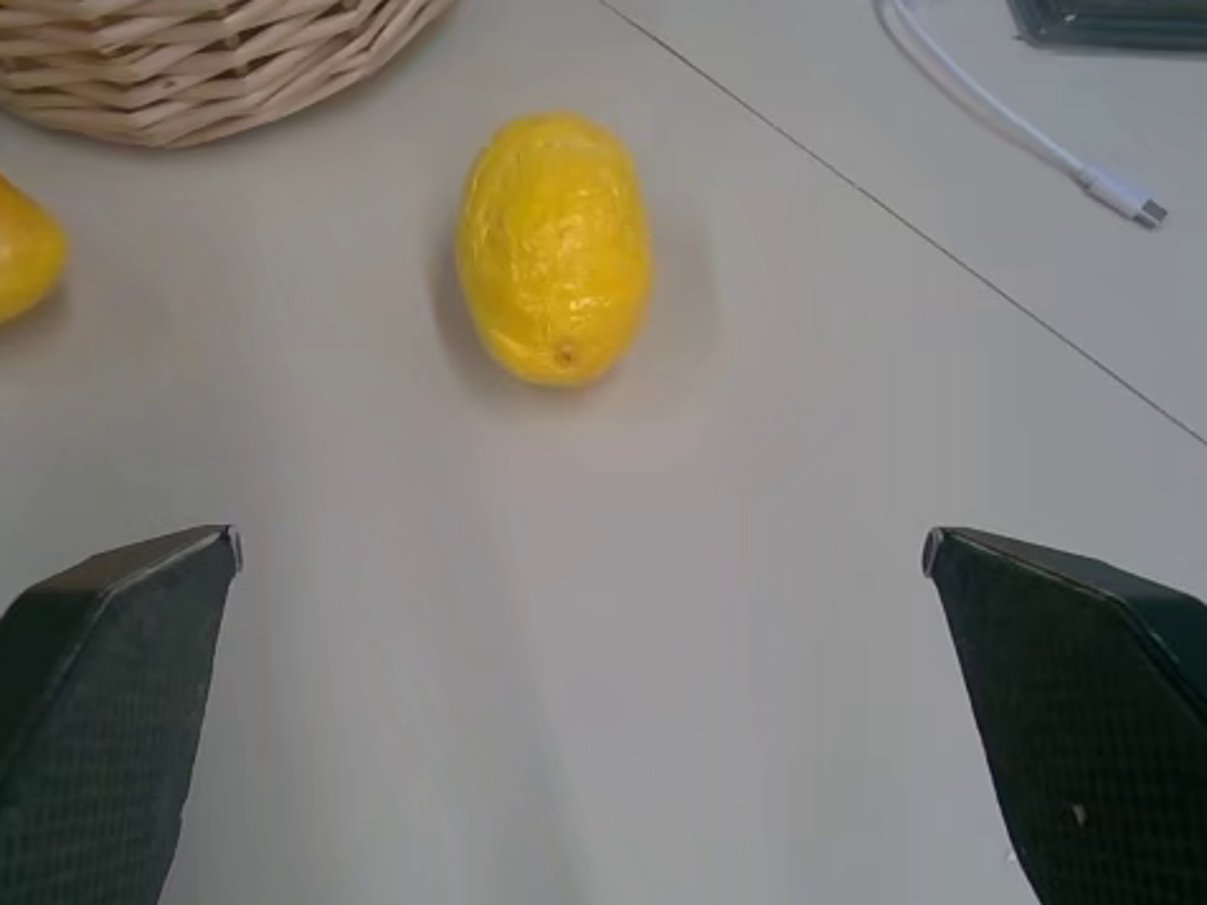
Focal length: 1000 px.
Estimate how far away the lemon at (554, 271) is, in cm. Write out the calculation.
True size ≈ 7.0 cm
Opposite edges: (554, 115), (554, 384)
Apparent size = 384 - 115 = 269 px
Distance = focal length × true size / apparent size = 1000 × 7.0 / 269 = 26.0 cm
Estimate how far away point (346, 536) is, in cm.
25.5
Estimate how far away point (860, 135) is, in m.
0.34
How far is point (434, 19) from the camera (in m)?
0.34
